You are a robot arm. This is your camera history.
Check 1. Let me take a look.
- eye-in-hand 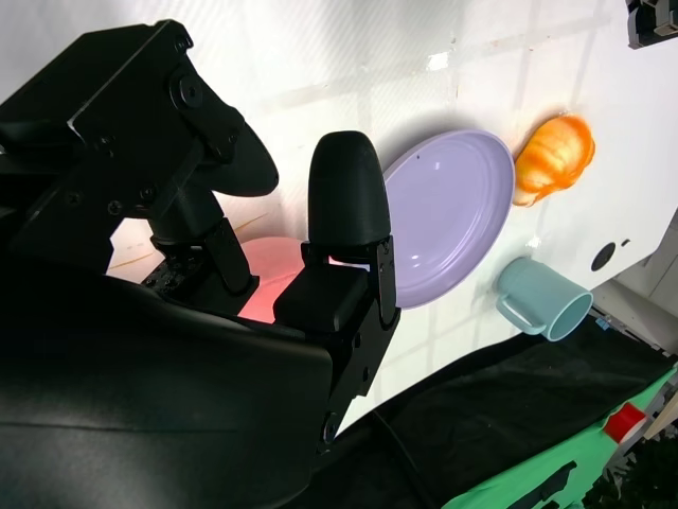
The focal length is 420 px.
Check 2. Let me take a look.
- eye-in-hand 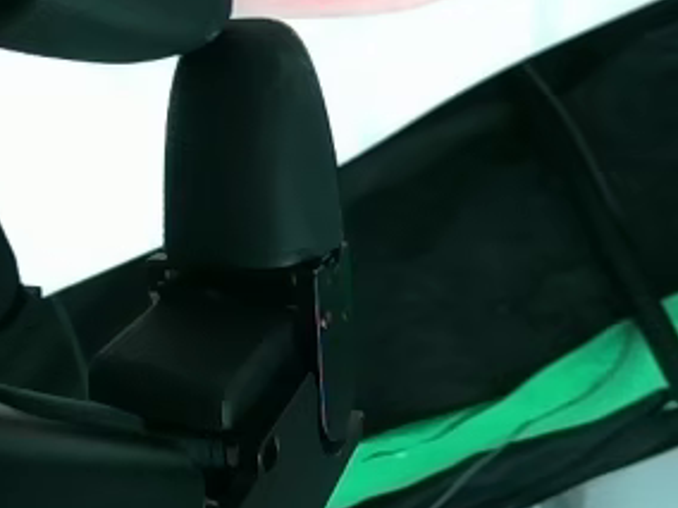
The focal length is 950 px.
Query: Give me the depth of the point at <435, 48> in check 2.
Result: 41.7 cm
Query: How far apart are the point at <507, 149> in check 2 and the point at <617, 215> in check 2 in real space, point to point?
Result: 9.5 cm
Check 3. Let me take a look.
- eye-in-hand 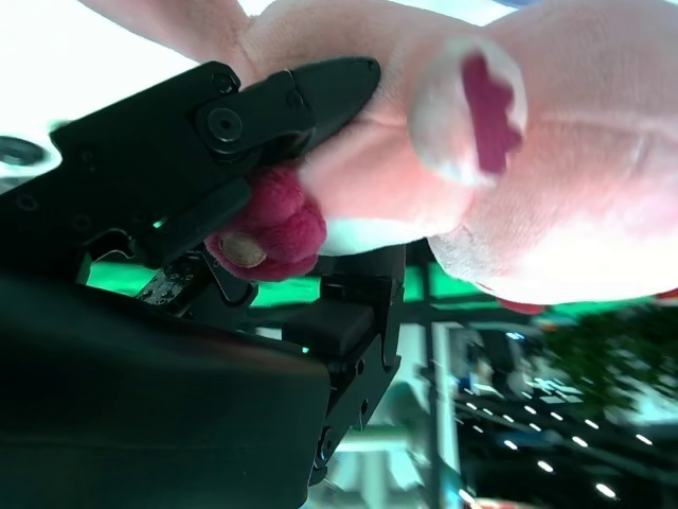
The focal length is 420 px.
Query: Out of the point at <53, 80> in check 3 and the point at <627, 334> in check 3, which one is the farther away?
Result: the point at <627, 334> in check 3
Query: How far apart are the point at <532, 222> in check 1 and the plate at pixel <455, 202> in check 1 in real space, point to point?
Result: 16.5 cm
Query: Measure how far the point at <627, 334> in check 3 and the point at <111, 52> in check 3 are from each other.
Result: 311.0 cm
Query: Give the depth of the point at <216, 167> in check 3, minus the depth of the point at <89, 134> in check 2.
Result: -29.6 cm
